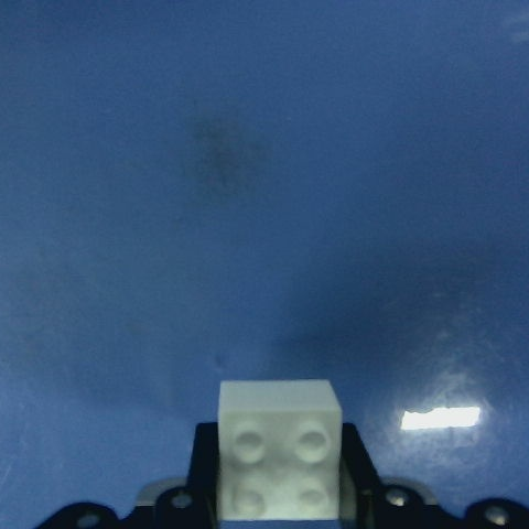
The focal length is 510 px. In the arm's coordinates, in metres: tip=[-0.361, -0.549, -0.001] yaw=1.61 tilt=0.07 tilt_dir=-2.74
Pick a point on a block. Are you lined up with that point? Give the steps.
Block: pixel (278, 424)
Going straight down, the gripper lands at: (280, 449)
Error right in the image ≈ -0.001 m
Error up in the image ≈ 0.016 m
Image right, in the arm's axes = (cos(yaw), sin(yaw)) = (cos(1.61), sin(1.61)) = (-0.039, 0.999)
Image up, in the arm's axes = (-sin(yaw), cos(yaw)) = (-0.999, -0.039)
Move = error right × image right + error up × image up = -0.001 × (-0.039, 0.999) + 0.016 × (-0.999, -0.039) = (-0.016, -0.002) m
New position = tip + move = (-0.361, -0.549) + (-0.016, -0.002) = (-0.377, -0.551) m
Length of the move = √((-0.016)² + (-0.002)²) = 0.016 m
Lined up (within 0.02 m)? 0.016 < 0.02, so yes
